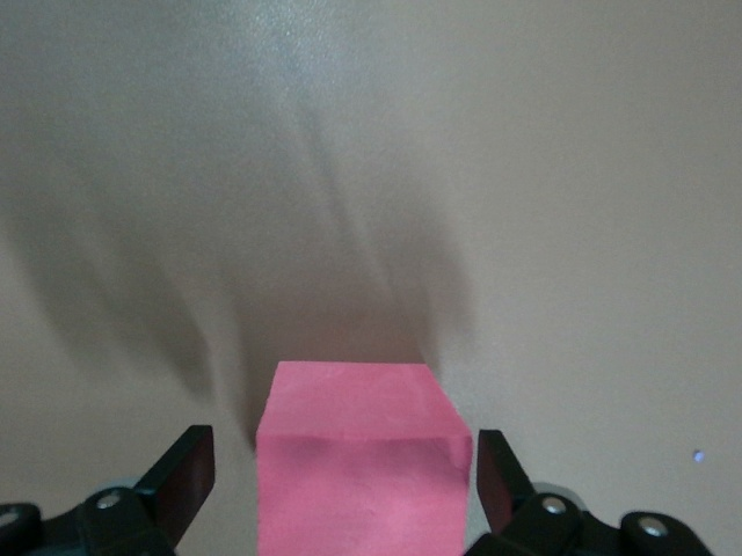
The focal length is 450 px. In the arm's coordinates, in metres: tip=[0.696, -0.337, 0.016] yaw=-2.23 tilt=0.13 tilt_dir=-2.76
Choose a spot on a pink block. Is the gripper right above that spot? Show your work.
Pink block: at (364, 443)
Where the gripper would land: (346, 452)
Gap right in the picture ≈ 0.003 m
Gap up in the picture ≈ 0.025 m
Picture right, in the arm's axes = (cos(yaw), sin(yaw)) = (cos(-2.23), sin(-2.23)) = (-0.612, -0.790)
Picture up, in the arm's axes = (-sin(yaw), cos(yaw)) = (0.790, -0.612)
Move = gap right × picture right + gap up × picture up = 0.003 × (-0.612, -0.790) + 0.025 × (0.790, -0.612) = (0.018, -0.018) m
Target = tip + move = (0.696, -0.337) + (0.018, -0.018) = (0.714, -0.355) m
Length of the move = √(0.018² + (-0.018)²) = 0.025 m
Lined up (within 0.02 m)? 0.025 ≥ 0.02, so no
